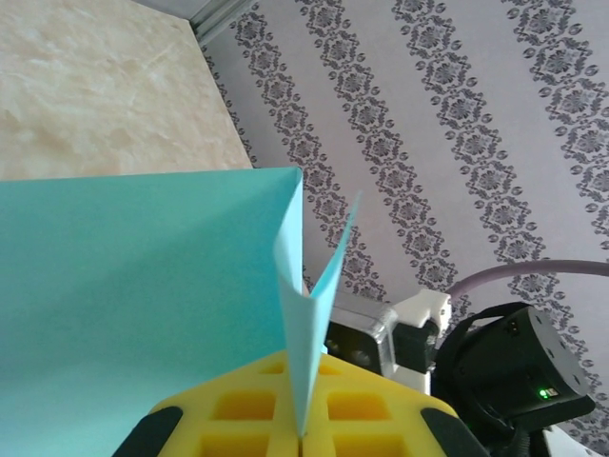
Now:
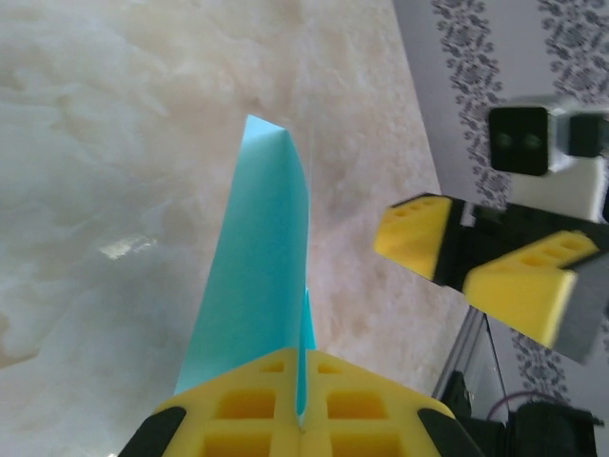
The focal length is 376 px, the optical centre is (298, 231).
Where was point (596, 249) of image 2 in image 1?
hidden
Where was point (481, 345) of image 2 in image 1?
hidden
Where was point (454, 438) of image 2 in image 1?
on the gripper
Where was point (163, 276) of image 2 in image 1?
out of view
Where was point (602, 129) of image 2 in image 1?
moved
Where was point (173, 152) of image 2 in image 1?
out of view
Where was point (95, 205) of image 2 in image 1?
out of view
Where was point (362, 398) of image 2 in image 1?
on the gripper
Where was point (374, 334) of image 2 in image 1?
hidden
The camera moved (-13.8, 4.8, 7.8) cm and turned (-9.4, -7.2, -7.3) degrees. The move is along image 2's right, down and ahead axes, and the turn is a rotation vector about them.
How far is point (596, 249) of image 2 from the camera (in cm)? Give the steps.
In image 1: hidden, so can't triangulate
Depth ~ 15.3 cm
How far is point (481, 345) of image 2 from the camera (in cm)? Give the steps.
In image 1: hidden, so can't triangulate
Depth ~ 65.4 cm
